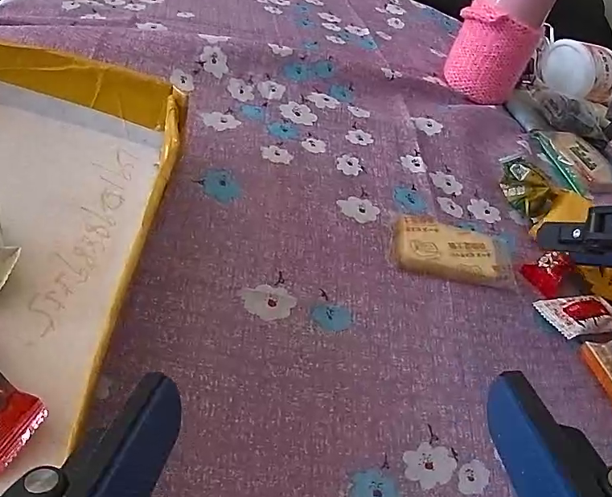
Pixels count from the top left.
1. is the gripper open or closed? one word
Open
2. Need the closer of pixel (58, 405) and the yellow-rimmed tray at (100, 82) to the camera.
pixel (58, 405)
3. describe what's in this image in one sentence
A gripper is over a purple floral tablecloth with a yellow-edged white tray on the left, a tan wrapped snack on the cloth, and assorted wrapped items and a pink knitted-covered object on the right.
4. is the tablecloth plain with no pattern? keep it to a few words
No, it has flowers on it.
